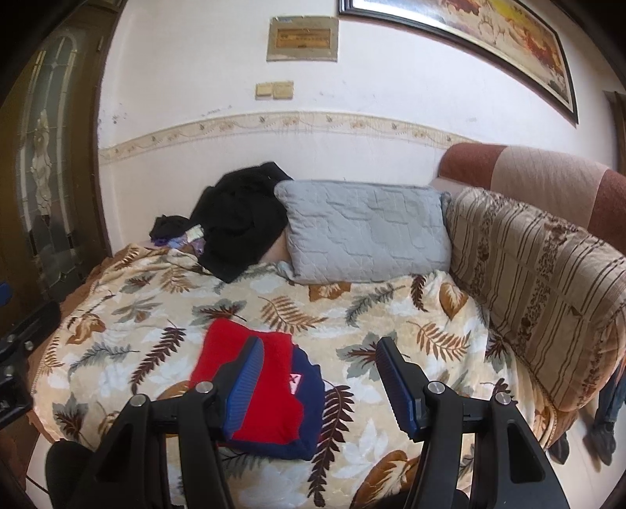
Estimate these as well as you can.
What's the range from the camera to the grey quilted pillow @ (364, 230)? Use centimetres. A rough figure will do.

74 centimetres

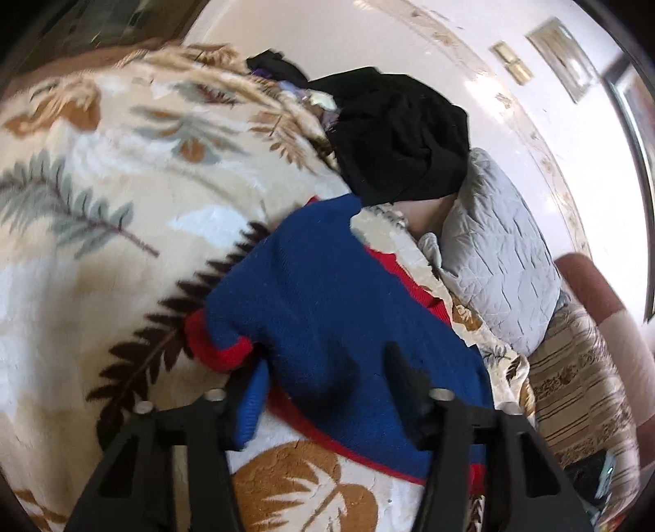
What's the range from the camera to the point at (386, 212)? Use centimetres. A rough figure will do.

49 centimetres

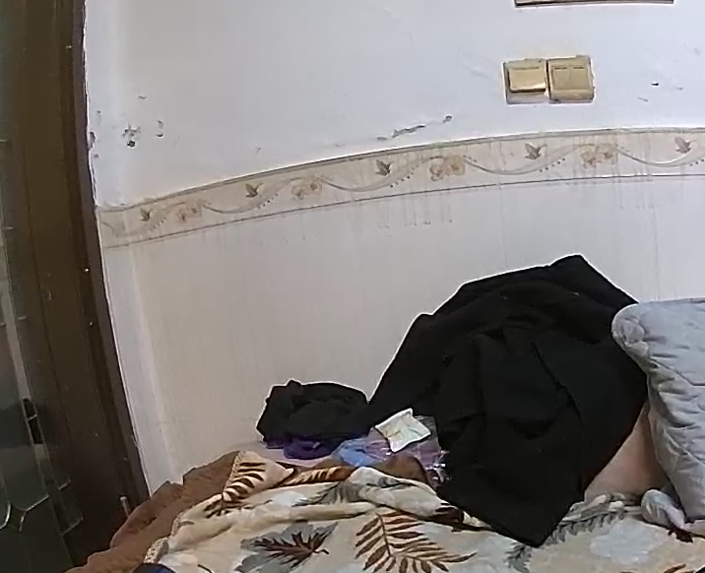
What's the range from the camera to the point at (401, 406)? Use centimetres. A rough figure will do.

110 centimetres

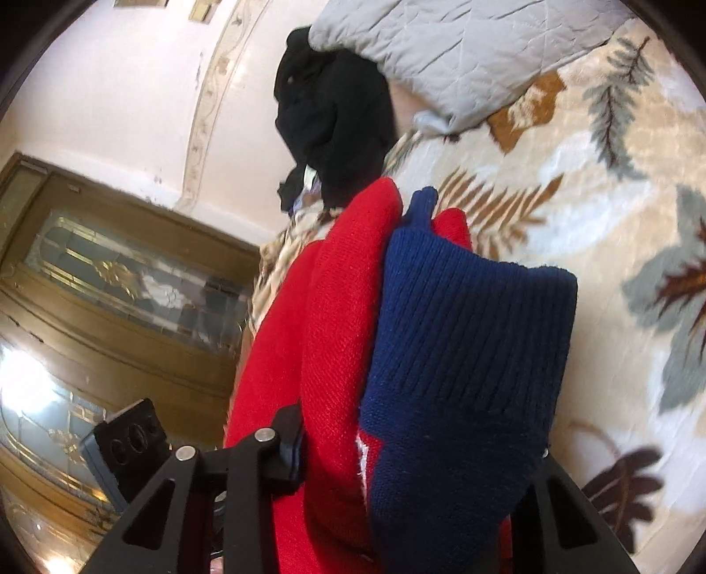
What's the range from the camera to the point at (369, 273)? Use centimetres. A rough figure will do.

10 centimetres

